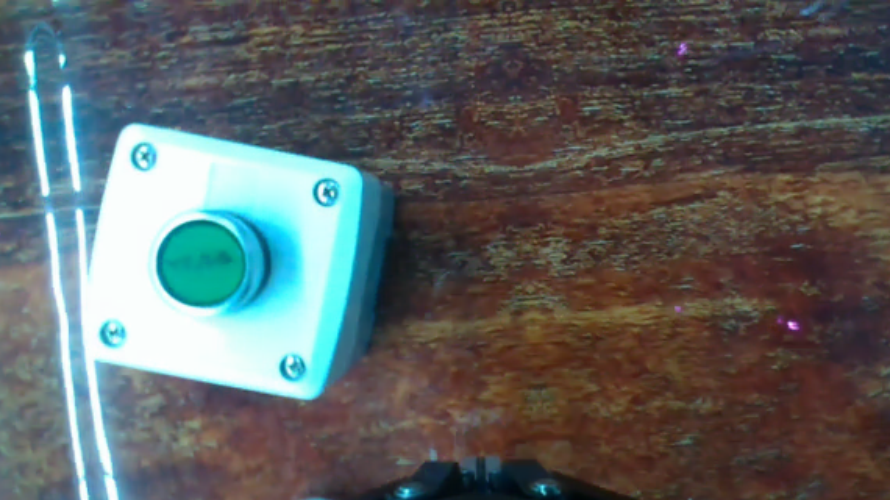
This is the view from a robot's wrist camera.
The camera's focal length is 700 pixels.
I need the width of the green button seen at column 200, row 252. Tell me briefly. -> 2.3cm, roughly.
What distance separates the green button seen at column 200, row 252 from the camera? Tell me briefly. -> Looks like 19.0cm.
